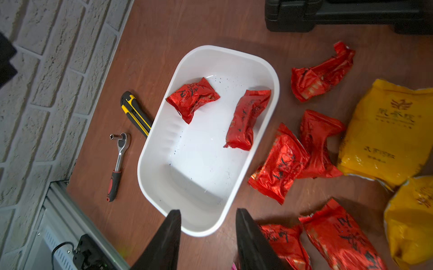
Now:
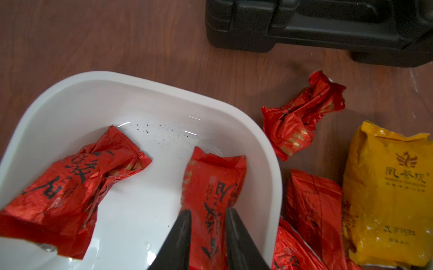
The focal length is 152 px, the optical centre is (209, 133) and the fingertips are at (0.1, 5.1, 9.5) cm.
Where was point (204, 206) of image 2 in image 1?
[242, 111]
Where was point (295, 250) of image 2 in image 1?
[294, 149]
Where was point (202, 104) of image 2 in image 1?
[250, 58]
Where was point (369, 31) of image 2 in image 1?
[388, 8]
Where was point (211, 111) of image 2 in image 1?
[254, 64]
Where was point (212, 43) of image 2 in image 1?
[268, 29]
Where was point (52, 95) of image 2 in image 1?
[188, 56]
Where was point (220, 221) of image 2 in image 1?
[248, 117]
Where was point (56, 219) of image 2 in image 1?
[182, 107]
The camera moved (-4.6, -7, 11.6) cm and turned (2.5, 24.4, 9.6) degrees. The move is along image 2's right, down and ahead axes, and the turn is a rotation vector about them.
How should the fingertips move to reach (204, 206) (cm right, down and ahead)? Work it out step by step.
Same point in image 1: (242, 111)
Lens distortion: small, but non-square pixels can throw off triangulation
Depth by eye ≈ 10.4 cm
Right of the camera ≈ -0.4 cm
Down from the camera ≈ 4.7 cm
Offset = (right, down, depth) - fingertips = (-0.4, 4.7, 10.4) - (0.1, 5.1, 9.5) = (-0.5, -0.4, 0.9) cm
Between the fingers? maybe
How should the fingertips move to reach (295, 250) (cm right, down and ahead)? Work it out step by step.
Same point in image 1: (294, 149)
Lens distortion: small
Without the rotation = (294, 149) rotated by (-2.5, -24.4, -9.6) degrees = (224, 146)
Shift in y = 146 - 250 = -104 px
Pixels from centre = 146 - 133 = 13 px
Depth = (focal length · move down - pixels from centre · move ahead) / shift = (152 · (-7) - 13 · 11.6) / (-104) = (-1064 - 150.8) / (-104) = -1214.8 / (-104) = 11.7 cm
Right of the camera ≈ 6.7 cm
Down from the camera ≈ 8.5 cm
Offset = (right, down, depth) - fingertips = (6.7, 8.5, 11.7) - (0.1, 5.1, 9.5) = (6.6, 3.4, 2.2) cm
Between the fingers? no
